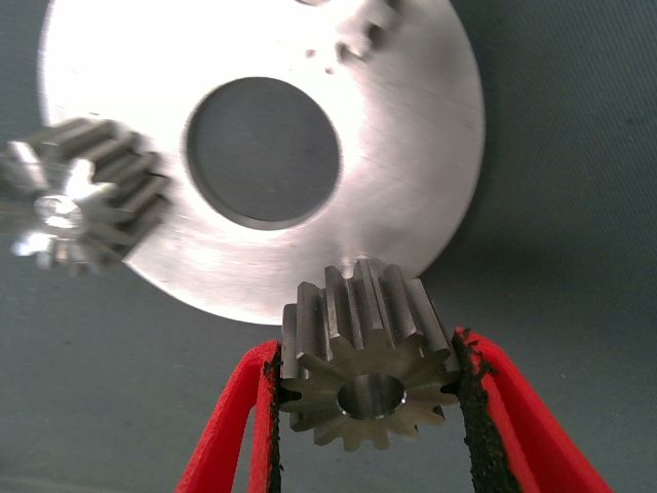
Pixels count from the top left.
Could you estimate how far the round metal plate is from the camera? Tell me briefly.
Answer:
Maybe 11.9 cm.
